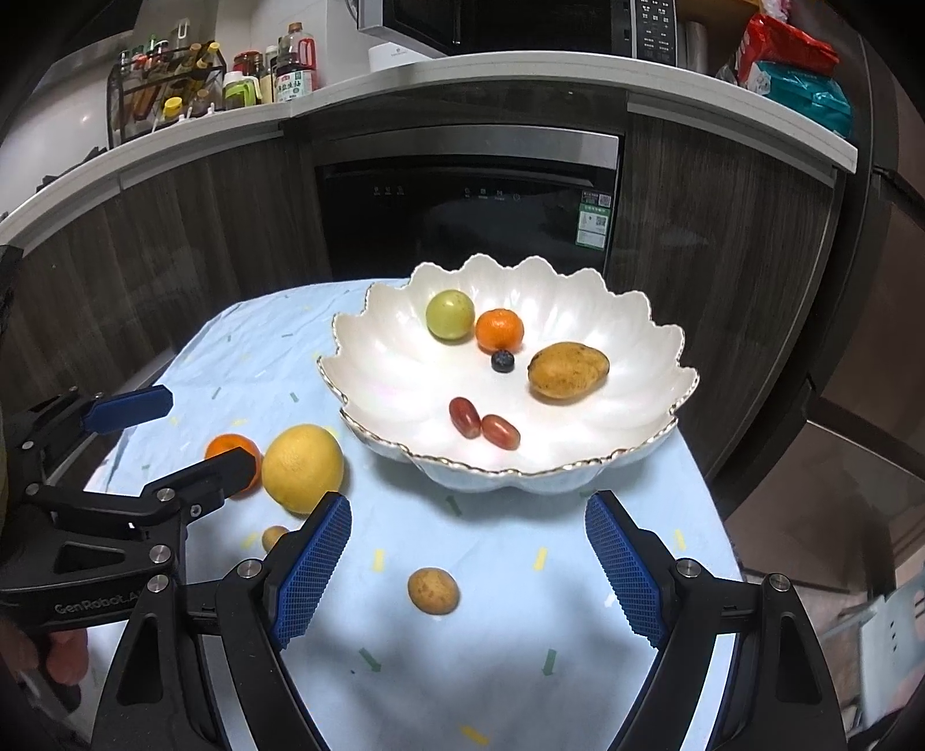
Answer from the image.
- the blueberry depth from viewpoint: 31 cm
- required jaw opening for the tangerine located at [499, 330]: 4 cm
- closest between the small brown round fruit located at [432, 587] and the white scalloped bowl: The small brown round fruit
